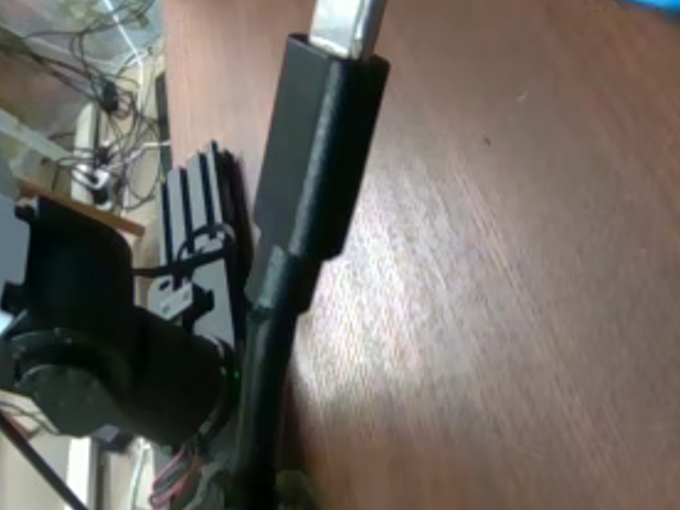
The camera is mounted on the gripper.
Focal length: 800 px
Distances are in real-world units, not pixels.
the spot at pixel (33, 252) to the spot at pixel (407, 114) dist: 23.9 cm
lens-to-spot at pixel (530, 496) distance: 33.8 cm
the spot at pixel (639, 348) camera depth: 33.8 cm
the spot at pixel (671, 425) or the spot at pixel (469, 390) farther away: the spot at pixel (469, 390)
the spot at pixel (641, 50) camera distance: 39.9 cm
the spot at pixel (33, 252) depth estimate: 34.3 cm
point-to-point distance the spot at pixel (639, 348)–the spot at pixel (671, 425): 3.3 cm
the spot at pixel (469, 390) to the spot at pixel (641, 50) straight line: 18.5 cm
